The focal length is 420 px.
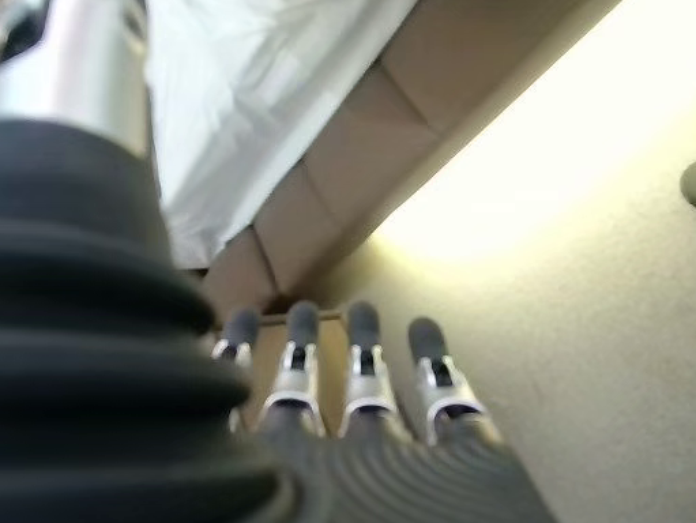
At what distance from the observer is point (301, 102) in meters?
0.651

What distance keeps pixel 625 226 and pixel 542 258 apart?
0.107m

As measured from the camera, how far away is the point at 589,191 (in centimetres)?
64.7

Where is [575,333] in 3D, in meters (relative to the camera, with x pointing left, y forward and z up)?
(-0.323, 0.655, -0.102)

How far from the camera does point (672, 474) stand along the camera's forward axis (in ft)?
1.929

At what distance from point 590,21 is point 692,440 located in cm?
52.0

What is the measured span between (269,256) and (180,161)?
0.229 meters

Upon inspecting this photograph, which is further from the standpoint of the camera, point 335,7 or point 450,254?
point 450,254

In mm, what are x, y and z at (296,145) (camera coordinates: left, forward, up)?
(88, 708, 197)

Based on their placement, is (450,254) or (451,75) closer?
(451,75)

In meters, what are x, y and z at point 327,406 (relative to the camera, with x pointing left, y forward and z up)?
(0.035, 0.705, -0.238)

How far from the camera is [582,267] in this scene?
2.135 ft

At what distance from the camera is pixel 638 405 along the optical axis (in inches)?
24.07

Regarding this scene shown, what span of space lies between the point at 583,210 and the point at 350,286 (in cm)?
41.7

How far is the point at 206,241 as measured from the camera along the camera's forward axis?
0.860 m

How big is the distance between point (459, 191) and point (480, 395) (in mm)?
340

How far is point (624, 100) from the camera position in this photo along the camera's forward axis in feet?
2.053

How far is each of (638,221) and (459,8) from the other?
0.365 meters

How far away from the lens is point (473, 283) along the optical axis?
28.93 inches

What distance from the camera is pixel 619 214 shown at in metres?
0.628
